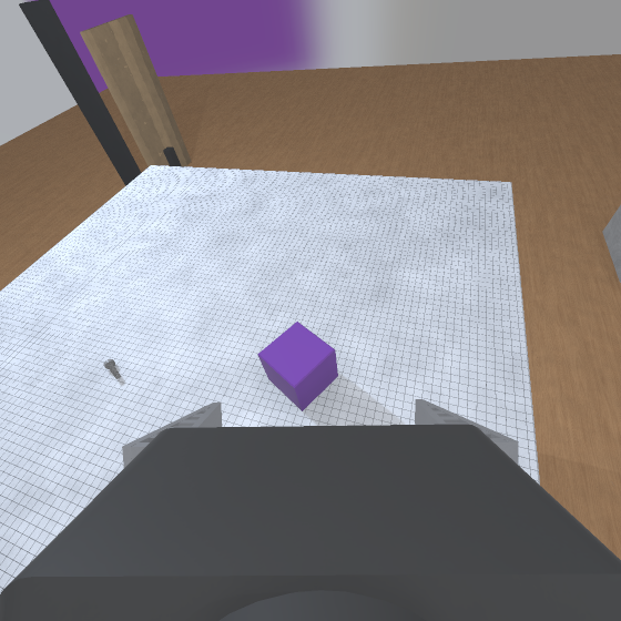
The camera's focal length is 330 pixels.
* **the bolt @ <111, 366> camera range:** 0.385m
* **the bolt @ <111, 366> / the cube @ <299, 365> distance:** 0.238m
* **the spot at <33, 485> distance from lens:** 0.315m
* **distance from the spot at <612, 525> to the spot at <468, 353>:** 1.058m
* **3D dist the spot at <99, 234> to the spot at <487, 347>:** 0.640m
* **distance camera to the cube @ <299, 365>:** 0.303m
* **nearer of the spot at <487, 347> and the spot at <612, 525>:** The spot at <487, 347>
